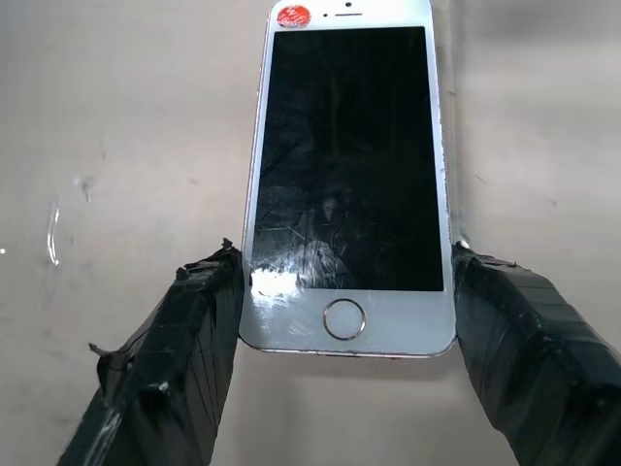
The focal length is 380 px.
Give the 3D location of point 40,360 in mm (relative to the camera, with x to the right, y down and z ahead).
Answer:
(-80, 39, 114)

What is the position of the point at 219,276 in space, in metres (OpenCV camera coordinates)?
(-0.019, 0.010, 0.085)

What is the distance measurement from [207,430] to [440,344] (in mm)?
55

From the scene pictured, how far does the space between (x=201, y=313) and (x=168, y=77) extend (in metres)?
0.10

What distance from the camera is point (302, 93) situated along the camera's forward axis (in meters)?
0.12

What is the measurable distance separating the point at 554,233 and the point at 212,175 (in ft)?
0.34

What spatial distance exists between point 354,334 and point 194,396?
0.139ft

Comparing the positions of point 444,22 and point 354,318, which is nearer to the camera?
point 354,318

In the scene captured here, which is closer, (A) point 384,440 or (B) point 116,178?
(A) point 384,440

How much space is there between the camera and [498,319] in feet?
0.24

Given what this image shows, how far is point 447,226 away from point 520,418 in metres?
0.05

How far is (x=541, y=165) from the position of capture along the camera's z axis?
113 mm

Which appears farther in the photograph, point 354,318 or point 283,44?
point 283,44

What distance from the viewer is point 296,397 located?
3.86 inches

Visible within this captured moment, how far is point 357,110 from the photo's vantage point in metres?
0.11

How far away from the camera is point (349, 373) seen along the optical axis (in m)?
0.10

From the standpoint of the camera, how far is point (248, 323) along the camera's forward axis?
98 mm

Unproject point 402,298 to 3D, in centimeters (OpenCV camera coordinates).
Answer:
(2.4, 1.6, 9.4)

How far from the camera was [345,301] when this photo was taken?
0.10 metres

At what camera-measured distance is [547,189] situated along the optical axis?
0.364 ft

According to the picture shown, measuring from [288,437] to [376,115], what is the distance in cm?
9.2
